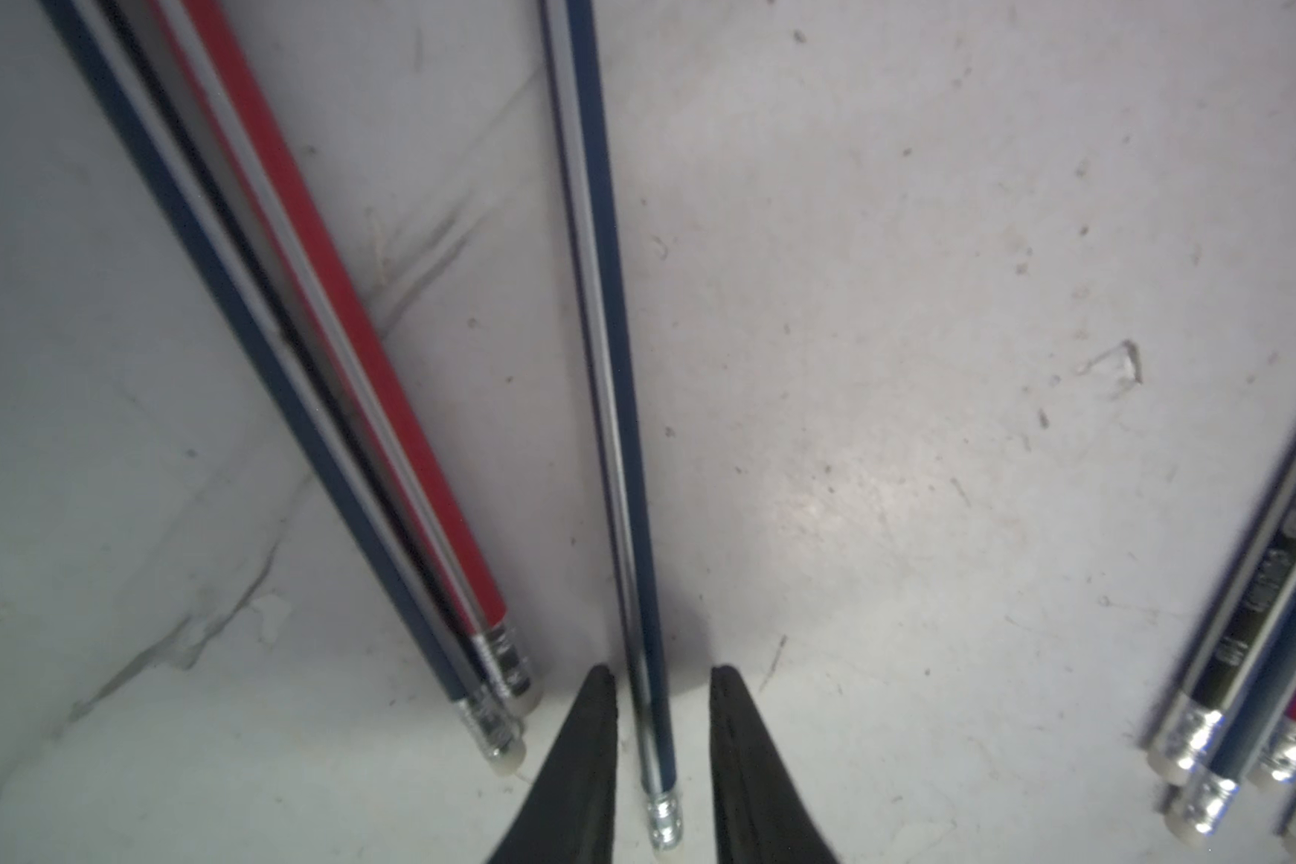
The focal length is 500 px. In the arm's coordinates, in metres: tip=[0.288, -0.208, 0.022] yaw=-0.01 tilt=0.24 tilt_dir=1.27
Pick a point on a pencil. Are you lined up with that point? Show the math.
Pencil: pixel (566, 3)
Where the gripper would land: (671, 675)
Gap right in the image ≈ -0.014 m
Gap up in the image ≈ 0.105 m
Image right, in the arm's axes = (cos(yaw), sin(yaw)) = (cos(-0.01), sin(-0.01)) = (1.000, -0.010)
Image up, in the arm's axes = (-sin(yaw), cos(yaw)) = (0.010, 1.000)
Move = gap right × image right + gap up × image up = -0.014 × (1.000, -0.010) + 0.105 × (0.010, 1.000) = (-0.013, 0.105) m
New position = tip + move = (0.288, -0.208) + (-0.013, 0.105) = (0.275, -0.103) m
Distance to move = √((-0.013)² + 0.105²) = 0.106 m
Lined up (within 0.02 m)? 0.106 ≥ 0.02, so no
